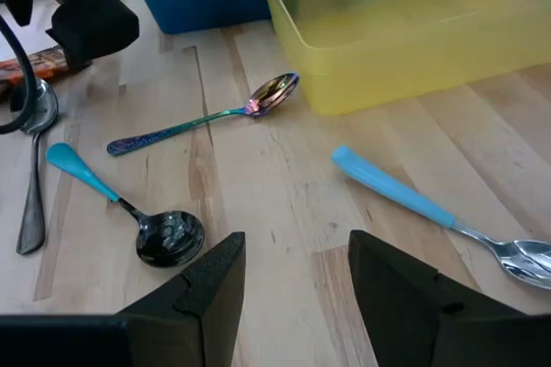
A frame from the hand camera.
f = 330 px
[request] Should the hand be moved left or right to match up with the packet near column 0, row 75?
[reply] Left
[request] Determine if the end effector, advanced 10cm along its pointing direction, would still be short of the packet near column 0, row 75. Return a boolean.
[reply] True
